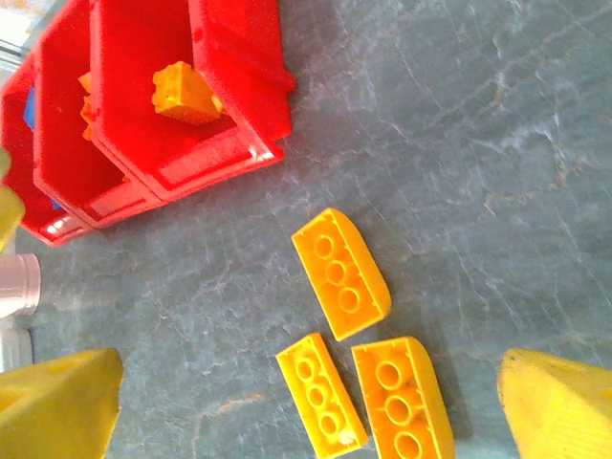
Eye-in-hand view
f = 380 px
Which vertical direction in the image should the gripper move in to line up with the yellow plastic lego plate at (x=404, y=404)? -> Down.
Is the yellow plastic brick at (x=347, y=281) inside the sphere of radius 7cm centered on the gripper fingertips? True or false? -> False.
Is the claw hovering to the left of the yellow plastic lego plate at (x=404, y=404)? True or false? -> True.
